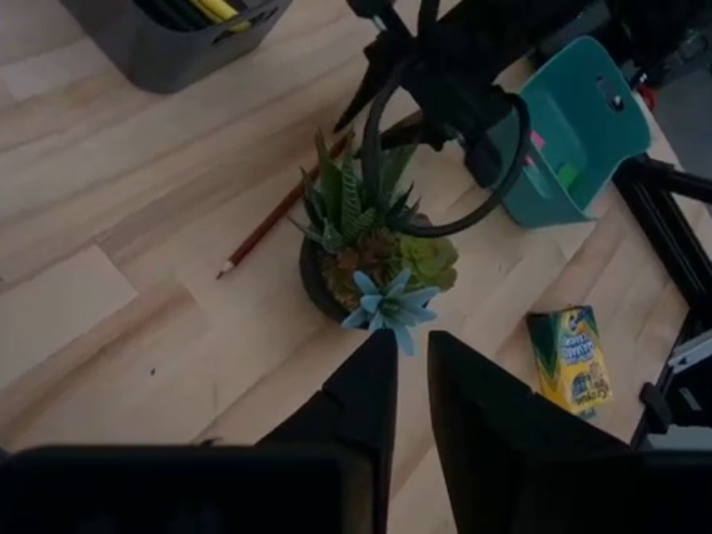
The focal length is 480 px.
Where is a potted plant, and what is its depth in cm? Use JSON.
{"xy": [374, 272], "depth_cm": 28.7}
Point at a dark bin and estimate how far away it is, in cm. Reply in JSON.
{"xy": [166, 57], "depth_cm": 29.4}
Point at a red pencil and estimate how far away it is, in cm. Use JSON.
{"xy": [272, 220], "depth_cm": 36.2}
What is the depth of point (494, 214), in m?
0.492
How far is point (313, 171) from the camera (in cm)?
38.7
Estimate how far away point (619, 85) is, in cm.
53.9
